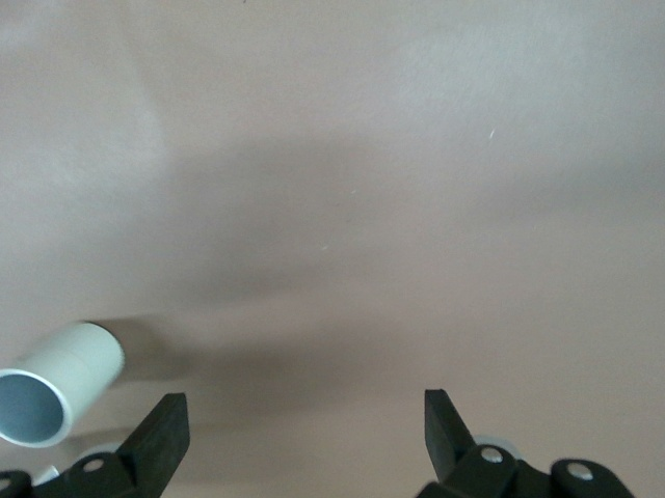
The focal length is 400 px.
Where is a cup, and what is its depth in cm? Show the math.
Position in the image: (57, 389)
Opposite edges: (24, 358), (85, 411)
Apparent size = √((85 - 24)² + (411 - 358)²) = 81 px
Actual size ≈ 7.1 cm
Distance = focal length · actual size / apparent size = 400 · 7.1 / 81 = 35.1 cm
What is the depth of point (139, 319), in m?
0.431
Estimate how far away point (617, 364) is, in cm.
41.2
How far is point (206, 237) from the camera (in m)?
0.397
